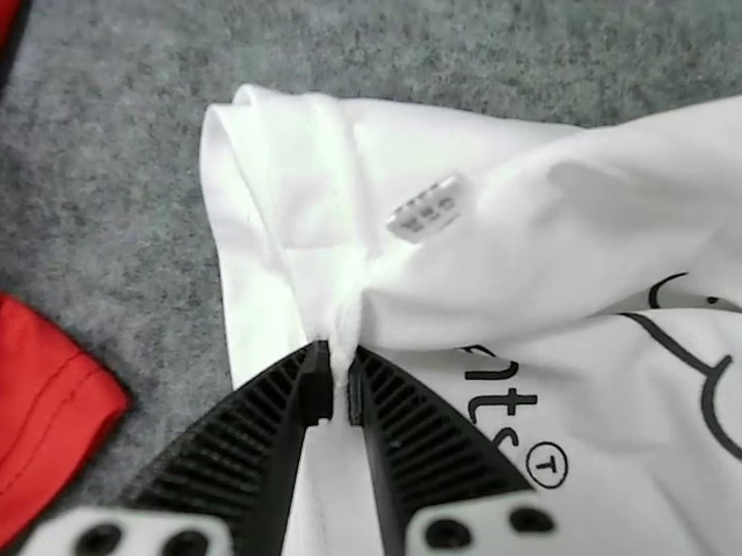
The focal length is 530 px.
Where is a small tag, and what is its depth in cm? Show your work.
Location: (436, 207)
Edges: (396, 234), (464, 189)
Size in the image = √((464 − 396)² + (234 − 189)²) = 82 px
Real size ≈ 2.0 cm
Depth = focal length × real size / size in the image = 530 × 2.0 / 82 = 12.9 cm
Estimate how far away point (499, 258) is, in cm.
12.9
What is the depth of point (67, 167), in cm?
14.7
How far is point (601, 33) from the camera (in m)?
0.140
